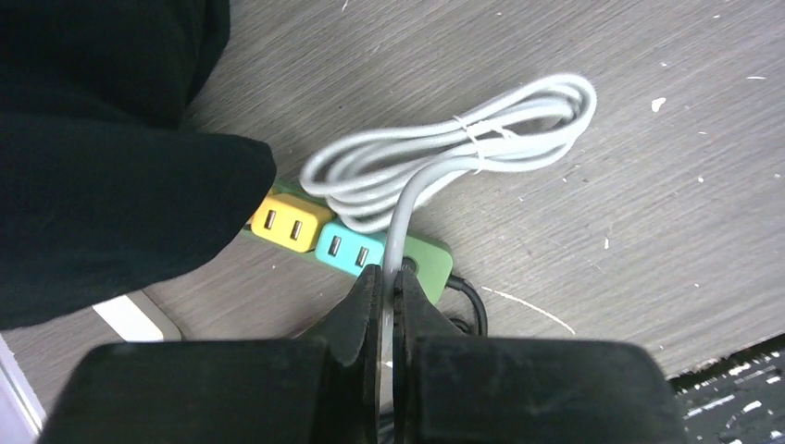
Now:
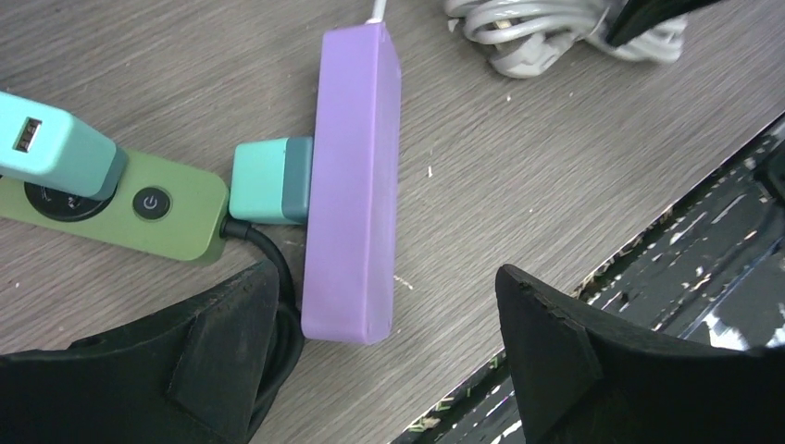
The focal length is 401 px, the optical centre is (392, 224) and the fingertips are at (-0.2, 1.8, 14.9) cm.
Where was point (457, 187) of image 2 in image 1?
[629, 259]
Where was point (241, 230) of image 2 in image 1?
[458, 285]
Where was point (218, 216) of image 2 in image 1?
[447, 278]
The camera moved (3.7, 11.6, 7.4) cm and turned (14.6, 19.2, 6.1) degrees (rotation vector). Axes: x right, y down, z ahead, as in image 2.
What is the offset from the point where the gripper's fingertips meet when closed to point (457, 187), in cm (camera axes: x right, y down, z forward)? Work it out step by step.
Same point in image 1: (629, 259)
Lens distortion: small
Without the rotation = (629, 259) rotated by (-14.6, -19.2, -6.1) degrees = (486, 339)
Disparity in y = 339 - 187 = 152 px
Pixels from centre = 339 - 224 = 115 px
Depth = (focal length · move down - pixels from centre · move ahead) / disparity = (401 · 11.6 - 115 · 7.4) / 152 = (4651.6 - 851) / 152 = 3800.6 / 152 = 25.0 cm
Right of the camera = (x - centre x) · depth / focal length = (457 - 392) · 25.0 / 401 = 4.1 cm
Down from the camera = (y - centre y) · depth / focal length = (187 - 224) · 25.0 / 401 = -2.3 cm
Offset = (right, down, depth) - fingertips = (4.1, -2.3, 25.0) - (-0.2, 1.8, 14.9) = (4.3, -4.1, 10.1) cm
Between the fingers? no
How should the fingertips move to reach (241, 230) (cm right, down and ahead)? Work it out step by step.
Same point in image 1: (458, 285)
Lens distortion: small
Without the rotation = (458, 285) rotated by (-14.6, -19.2, -6.1) degrees = (334, 396)
Disparity in y = 396 - 230 = 166 px
Pixels from centre = 396 - 224 = 172 px
Depth = (focal length · move down - pixels from centre · move ahead) / disparity = (401 · 11.6 - 172 · 7.4) / 166 = (4651.6 - 1272.8) / 166 = 3378.8 / 166 = 20.4 cm
Right of the camera = (x - centre x) · depth / focal length = (241 - 392) · 20.4 / 401 = -7.7 cm
Down from the camera = (y - centre y) · depth / focal length = (230 - 224) · 20.4 / 401 = 0.3 cm
Offset = (right, down, depth) - fingertips = (-7.7, 0.3, 20.4) - (-0.2, 1.8, 14.9) = (-7.5, -1.5, 5.5) cm
Between the fingers? no
